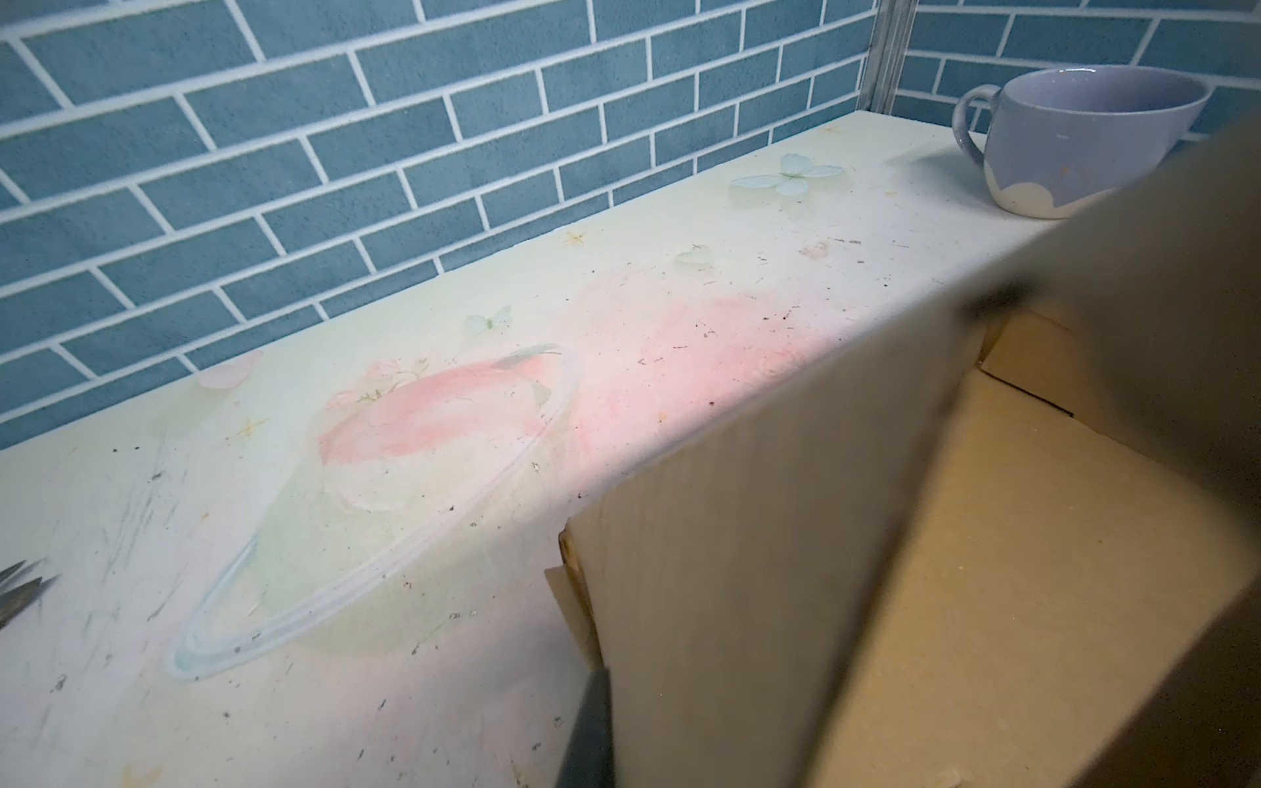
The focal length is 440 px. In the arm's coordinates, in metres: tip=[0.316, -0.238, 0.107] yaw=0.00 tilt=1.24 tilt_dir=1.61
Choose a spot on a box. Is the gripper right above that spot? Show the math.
Box: pixel (965, 635)
Where the gripper would land: (639, 775)
Offset right in the image ~ 0.134 m
Offset up in the image ~ 0.038 m
Image right, in the arm's axes = (cos(yaw), sin(yaw)) = (cos(0.00), sin(0.00)) = (1.000, 0.000)
Image up, in the arm's axes = (-sin(yaw), cos(yaw)) = (0.000, 1.000)
Move = offset right * image right + offset up * image up = 0.134 * (1.000, 0.000) + 0.038 * (0.000, 1.000) = (0.134, 0.038) m
New position = tip + move = (0.316, -0.238) + (0.134, 0.038) = (0.450, -0.200) m
Length of the move = sqrt(0.134**2 + 0.038**2) = 0.139 m
Lined up (within 0.02 m)? 0.139 >= 0.02, so no
